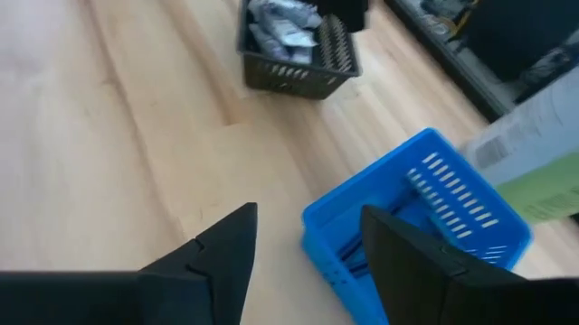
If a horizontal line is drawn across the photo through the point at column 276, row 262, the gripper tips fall above it.
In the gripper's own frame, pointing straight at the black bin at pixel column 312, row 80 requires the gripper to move up.
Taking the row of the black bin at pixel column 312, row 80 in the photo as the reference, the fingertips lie below it.
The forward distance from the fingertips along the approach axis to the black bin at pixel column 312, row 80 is 18.5 centimeters.
